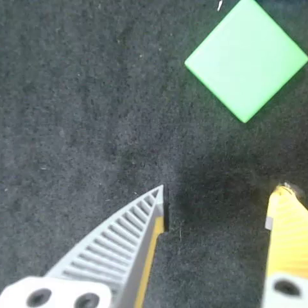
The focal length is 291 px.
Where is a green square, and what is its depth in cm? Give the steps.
Location: (246, 59)
Edge pixels: (211, 92), (279, 26)
Apparent span = √((279 - 211)² + (92 - 26)²) = 95 px
Real span ≈ 3.5 cm
Depth = focal length · real span / apparent span = 291 · 3.5 / 95 = 10.7 cm
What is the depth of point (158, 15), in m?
0.12
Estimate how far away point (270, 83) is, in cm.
11.3
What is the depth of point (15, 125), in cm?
13.3
